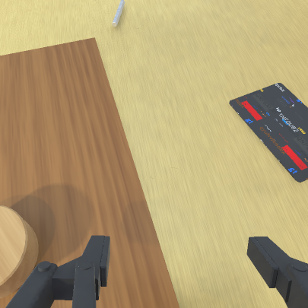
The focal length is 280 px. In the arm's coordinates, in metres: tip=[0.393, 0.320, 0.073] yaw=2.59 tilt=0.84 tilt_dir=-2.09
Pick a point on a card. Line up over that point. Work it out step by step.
Card: pixel (292, 131)
Spot straight below the gripper: (169, 267)
Error right in the picture ≈ 0.102 m
Error up in the picture ≈ 0.101 m
Picture right, in the arm's axes = (cos(yaw), sin(yaw)) = (cos(2.59), sin(2.59)) = (-0.852, 0.524)
Picture up, in the arm's axes = (-sin(yaw), cos(yaw)) = (-0.524, -0.852)
Move = error right × picture right + error up × picture up = 0.102 × (-0.852, 0.524) + 0.101 × (-0.524, -0.852) = (-0.140, -0.033) m
Target = tip + move = (0.393, 0.320) + (-0.140, -0.033) = (0.253, 0.287) m
Length of the move = √((-0.140)² + (-0.033)²) = 0.144 m
Lined up before moving (within 0.02 m)? 0.144 ≥ 0.02, so no
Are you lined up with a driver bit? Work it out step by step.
Driver bit: pixel (118, 13)
Spot straight below the gripper: (169, 267)
Error right in the picture ≈ -0.036 m
Error up in the picture ≈ 0.265 m
Picture right, in the arm's axes = (cos(yaw), sin(yaw)) = (cos(2.59), sin(2.59)) = (-0.852, 0.524)
Picture up, in the arm's axes = (-sin(yaw), cos(yaw)) = (-0.524, -0.852)
Move = error right × picture right + error up × picture up = -0.036 × (-0.852, 0.524) + 0.265 × (-0.524, -0.852) = (-0.108, -0.245) m
Target = tip + move = (0.393, 0.320) + (-0.108, -0.245) = (0.285, 0.075) m
Length of the move = √((-0.108)² + (-0.245)²) = 0.268 m
Lined up (within 0.02 m)? 0.268 ≥ 0.02, so no
